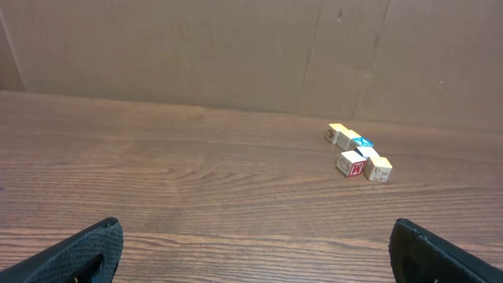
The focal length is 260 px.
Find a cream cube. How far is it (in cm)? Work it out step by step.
Pixel: (378, 168)
Edges: (376, 180), (379, 156)
Apparent size = sqrt((379 - 376)^2 + (180 - 156)^2) = 24 px
Physical size: about 3.9 cm
Distance from the camera = focal length * physical size / apparent size = 260 * 3.9 / 24 = 42.2 cm
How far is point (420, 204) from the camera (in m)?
0.38
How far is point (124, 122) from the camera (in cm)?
50.5
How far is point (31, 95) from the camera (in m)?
0.56
